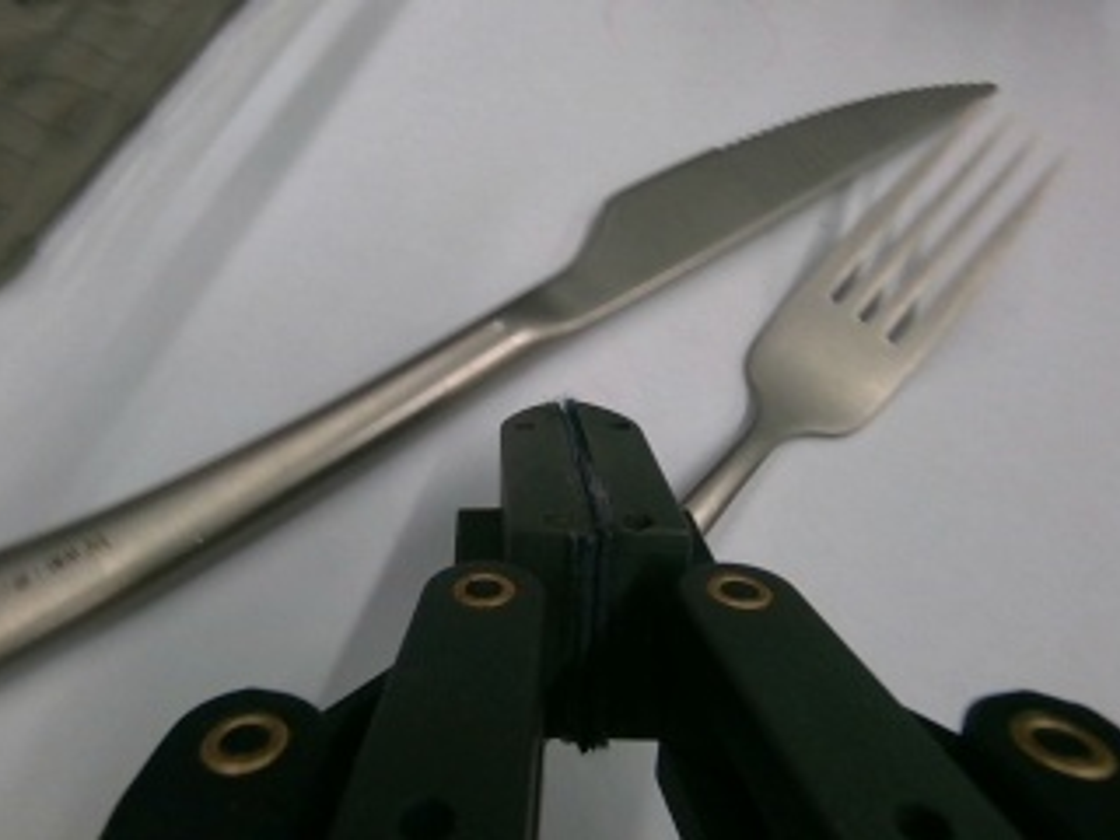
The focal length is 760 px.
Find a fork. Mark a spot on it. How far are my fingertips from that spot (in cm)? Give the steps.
Where the fingertips would meet: pixel (566, 463), depth ≈ 11.2 cm
Fork: pixel (855, 327), depth ≈ 13.2 cm
Forward = object depth − fingertip depth = 13.2 − 11.2 = 2.0 cm
Right of the fingertips ≈ 5.3 cm
Down from the fingertips ≈ -2.3 cm
Straight-line distance = √(forward² + right² + down²) = √(2.0² + 5.3² + (-2.3)²) = 6.1 cm
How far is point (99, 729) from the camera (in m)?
0.097
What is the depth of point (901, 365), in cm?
13.0
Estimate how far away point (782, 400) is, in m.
0.124
